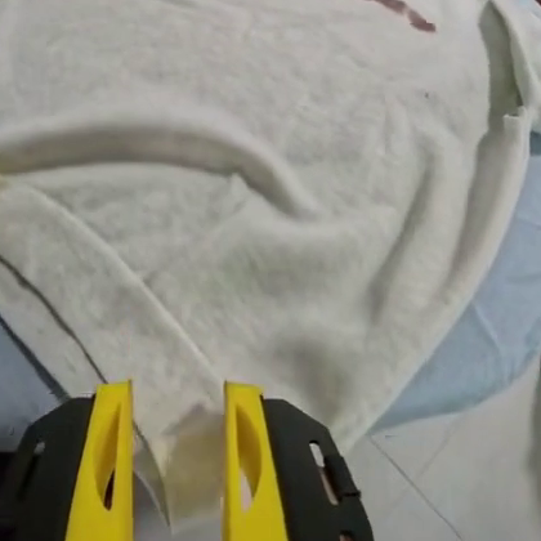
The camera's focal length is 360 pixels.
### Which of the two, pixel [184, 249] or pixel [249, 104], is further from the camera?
pixel [249, 104]

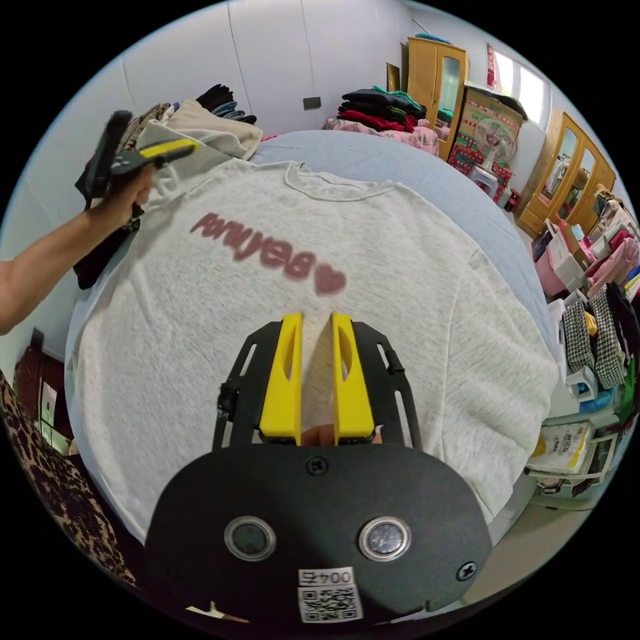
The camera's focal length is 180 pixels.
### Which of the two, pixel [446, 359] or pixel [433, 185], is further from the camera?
pixel [433, 185]

